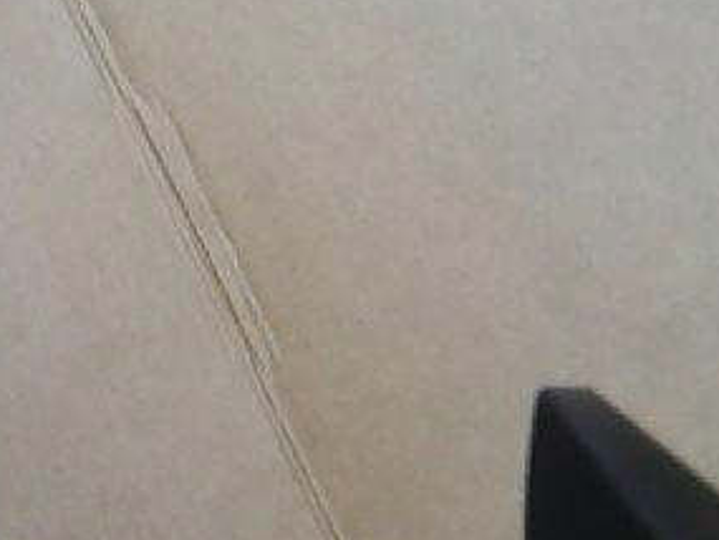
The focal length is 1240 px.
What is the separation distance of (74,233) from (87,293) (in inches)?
0.56

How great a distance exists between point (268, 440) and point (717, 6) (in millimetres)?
137

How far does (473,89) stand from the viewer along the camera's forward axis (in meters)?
0.277

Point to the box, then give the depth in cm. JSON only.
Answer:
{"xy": [205, 230], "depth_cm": 27.9}

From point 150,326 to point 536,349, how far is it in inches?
3.39

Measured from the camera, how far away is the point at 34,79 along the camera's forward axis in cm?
27.5

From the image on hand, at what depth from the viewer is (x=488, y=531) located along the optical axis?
287 mm

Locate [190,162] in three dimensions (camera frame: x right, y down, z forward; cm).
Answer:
(-3.8, -2.4, 27.8)

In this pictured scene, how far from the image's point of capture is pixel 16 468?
28.4 centimetres

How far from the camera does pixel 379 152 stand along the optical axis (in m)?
0.278

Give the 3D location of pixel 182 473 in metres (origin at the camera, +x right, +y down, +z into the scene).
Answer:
(-0.040, 0.046, 0.285)

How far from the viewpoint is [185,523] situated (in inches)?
11.25

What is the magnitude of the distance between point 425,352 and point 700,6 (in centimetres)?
9.6

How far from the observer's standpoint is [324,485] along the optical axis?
285 mm

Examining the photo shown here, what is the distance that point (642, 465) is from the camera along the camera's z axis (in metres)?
0.103
